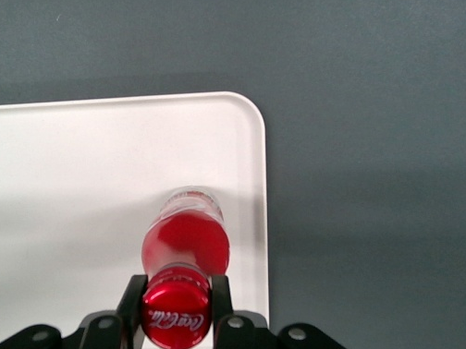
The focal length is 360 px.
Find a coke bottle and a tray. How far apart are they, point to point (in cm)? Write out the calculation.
Coke bottle: at (186, 246), depth ≈ 18.2 cm
Tray: at (30, 202), depth ≈ 33.1 cm
Gap in the image plane ≈ 15.1 cm
Depth gap = 33.1 - 18.2 = 14.9 cm
Distance = √(gap in the image plane² + depth gap²) = √(15.1² + 14.9²) = 21.2 cm
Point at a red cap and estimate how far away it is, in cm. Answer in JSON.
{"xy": [176, 301], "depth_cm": 13.0}
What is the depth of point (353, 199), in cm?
32.9
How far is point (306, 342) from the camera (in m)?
0.10
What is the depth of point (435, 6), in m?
0.30
